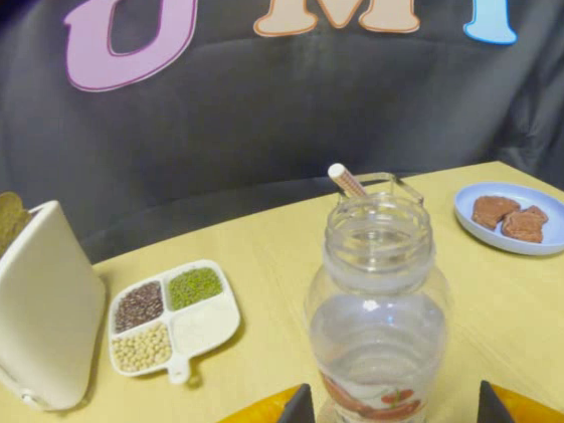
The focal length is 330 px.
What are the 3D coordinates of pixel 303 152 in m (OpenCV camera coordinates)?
(0.035, -0.132, 0.640)

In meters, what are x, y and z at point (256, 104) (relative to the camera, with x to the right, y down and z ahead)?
(-0.060, -0.221, 0.578)

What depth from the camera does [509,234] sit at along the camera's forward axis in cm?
35.4

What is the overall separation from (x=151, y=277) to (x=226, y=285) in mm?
120

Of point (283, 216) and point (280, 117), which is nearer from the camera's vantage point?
point (283, 216)

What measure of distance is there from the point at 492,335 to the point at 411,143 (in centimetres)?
53.9

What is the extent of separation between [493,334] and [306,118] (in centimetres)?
52.3

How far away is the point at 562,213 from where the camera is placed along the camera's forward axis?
1.208ft

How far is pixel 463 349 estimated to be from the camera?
229mm

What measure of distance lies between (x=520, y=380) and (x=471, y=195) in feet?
1.169

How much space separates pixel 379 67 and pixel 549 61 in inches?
21.45

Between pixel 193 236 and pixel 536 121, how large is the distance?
2.953 ft

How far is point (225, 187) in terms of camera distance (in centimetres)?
64.1

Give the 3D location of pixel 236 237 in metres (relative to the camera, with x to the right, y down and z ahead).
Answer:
(-0.068, 0.041, 0.485)

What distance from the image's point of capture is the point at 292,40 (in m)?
0.530

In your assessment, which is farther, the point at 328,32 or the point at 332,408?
the point at 328,32

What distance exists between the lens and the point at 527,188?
1.435 ft

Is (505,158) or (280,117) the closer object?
(280,117)

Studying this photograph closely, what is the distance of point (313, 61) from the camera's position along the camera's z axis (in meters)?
0.556

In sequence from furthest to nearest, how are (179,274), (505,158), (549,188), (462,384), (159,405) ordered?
(505,158)
(549,188)
(179,274)
(159,405)
(462,384)

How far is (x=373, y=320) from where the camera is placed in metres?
0.106

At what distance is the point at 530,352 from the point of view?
20.2 cm

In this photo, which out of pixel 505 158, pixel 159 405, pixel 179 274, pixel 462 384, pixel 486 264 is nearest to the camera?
pixel 462 384
